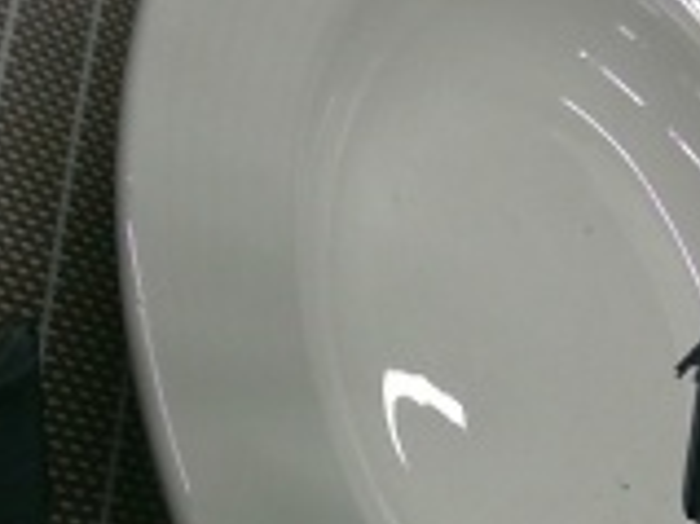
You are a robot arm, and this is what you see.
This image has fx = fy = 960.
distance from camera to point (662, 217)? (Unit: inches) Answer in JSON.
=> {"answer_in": 8.6}
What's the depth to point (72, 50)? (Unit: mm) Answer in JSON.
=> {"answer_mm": 144}
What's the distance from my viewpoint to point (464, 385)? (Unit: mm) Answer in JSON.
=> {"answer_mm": 168}
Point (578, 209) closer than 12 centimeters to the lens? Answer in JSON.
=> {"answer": false}
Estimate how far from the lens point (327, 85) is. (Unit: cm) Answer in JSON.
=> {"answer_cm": 14.6}
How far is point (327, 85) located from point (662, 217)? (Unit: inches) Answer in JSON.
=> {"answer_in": 4.1}
